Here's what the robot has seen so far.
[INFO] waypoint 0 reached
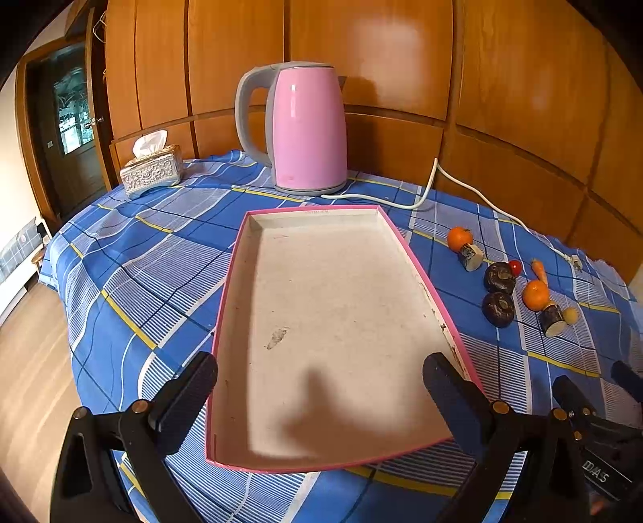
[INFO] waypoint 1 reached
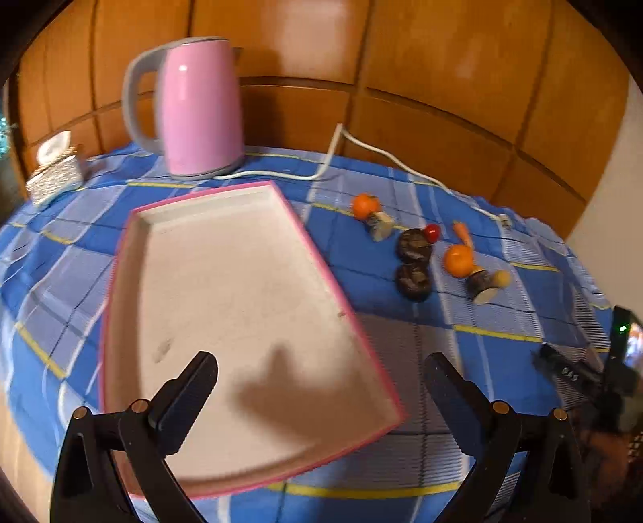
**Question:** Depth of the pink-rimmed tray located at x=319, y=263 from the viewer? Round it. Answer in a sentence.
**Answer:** The camera is separated from the pink-rimmed tray located at x=319, y=263 by 21cm.

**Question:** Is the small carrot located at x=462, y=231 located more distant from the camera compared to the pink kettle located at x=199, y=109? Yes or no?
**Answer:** yes

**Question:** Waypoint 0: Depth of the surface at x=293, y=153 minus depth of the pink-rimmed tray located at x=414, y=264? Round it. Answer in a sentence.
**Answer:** The camera's distance to the surface at x=293, y=153 is greater than its distance to the pink-rimmed tray located at x=414, y=264 by 13cm.

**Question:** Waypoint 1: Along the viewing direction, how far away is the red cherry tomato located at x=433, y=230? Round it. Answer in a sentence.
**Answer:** The distance between the camera and the red cherry tomato located at x=433, y=230 comes out to 31cm.

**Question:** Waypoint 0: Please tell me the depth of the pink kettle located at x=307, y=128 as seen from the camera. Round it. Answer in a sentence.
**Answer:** The depth of the pink kettle located at x=307, y=128 is 34cm.

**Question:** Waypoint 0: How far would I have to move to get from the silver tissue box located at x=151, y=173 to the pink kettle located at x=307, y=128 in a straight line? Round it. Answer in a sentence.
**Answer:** The estimated distance from the pink kettle located at x=307, y=128 to the silver tissue box located at x=151, y=173 is 45cm.

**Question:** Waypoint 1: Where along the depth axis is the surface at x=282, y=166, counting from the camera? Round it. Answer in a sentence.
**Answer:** The surface at x=282, y=166 is at a depth of 40cm.

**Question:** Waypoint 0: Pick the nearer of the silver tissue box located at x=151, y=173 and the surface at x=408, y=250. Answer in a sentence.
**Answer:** Of the two, the silver tissue box located at x=151, y=173 and the surface at x=408, y=250, the one nearest the camera is the surface at x=408, y=250.

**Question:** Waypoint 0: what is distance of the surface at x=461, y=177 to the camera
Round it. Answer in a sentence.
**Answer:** The image puts the surface at x=461, y=177 at a depth of 45cm.

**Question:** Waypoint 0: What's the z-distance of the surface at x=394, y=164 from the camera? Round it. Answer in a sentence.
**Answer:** The distance from the camera to the surface at x=394, y=164 is 50cm.

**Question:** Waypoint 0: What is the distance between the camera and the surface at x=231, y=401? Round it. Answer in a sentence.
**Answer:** Relative to the camera, the surface at x=231, y=401 sits at a depth of 16cm.

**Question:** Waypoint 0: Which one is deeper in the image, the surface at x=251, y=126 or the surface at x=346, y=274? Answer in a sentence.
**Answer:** Between the surface at x=346, y=274 and the surface at x=251, y=126, the greater distance from the camera belongs to the surface at x=251, y=126.

